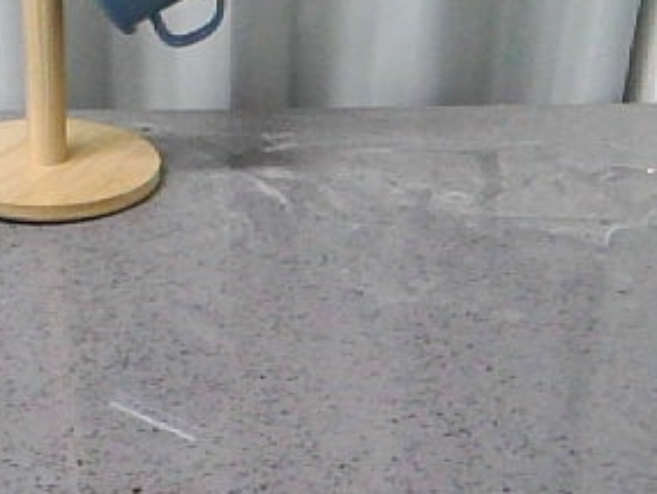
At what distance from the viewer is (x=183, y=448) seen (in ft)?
1.298

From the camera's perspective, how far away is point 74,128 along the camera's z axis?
65.3 centimetres

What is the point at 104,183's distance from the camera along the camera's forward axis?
0.587m

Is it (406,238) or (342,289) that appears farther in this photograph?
(406,238)

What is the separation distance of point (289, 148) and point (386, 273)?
0.576ft

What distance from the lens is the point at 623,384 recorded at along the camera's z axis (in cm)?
45.4

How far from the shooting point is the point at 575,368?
1.522 ft

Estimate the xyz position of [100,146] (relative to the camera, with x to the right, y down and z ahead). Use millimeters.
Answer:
(-128, -57, 630)

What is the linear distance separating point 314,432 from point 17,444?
108 millimetres

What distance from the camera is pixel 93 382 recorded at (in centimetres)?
43.2

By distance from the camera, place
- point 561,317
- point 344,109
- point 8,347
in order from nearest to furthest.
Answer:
point 8,347 < point 561,317 < point 344,109

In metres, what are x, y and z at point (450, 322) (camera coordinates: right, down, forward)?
(0.052, 0.033, 0.494)

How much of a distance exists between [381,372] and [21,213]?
21.7cm

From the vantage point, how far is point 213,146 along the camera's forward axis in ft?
2.233

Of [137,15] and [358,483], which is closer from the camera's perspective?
[358,483]

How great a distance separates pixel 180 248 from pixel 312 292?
7.7 cm

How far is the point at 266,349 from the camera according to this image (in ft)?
1.524

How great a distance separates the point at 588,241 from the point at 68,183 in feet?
0.872

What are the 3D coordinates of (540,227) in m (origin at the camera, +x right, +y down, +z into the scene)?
(0.107, -0.009, 0.593)

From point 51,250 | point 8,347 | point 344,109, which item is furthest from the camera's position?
point 344,109

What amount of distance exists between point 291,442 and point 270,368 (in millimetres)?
52

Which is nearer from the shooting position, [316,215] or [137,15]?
[137,15]

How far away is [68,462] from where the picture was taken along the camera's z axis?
1.260ft
